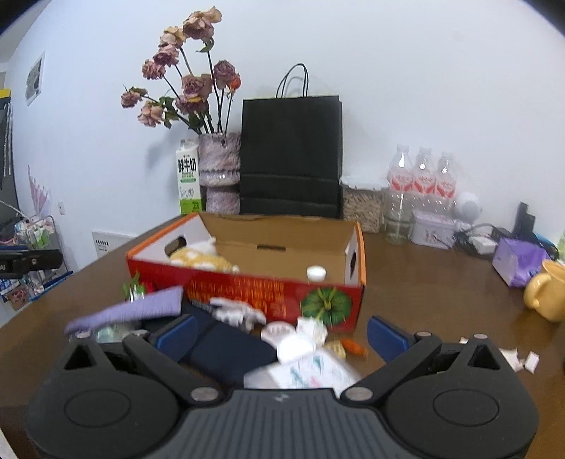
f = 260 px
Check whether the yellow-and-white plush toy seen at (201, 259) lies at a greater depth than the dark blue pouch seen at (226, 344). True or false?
True.
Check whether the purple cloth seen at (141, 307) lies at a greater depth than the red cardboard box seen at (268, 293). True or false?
False.
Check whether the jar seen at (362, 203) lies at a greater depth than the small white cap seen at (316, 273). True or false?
True.
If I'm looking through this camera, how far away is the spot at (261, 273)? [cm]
Around 45.3 cm.
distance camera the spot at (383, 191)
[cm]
Around 57.5 cm.
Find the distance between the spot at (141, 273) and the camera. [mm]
Around 340 mm.
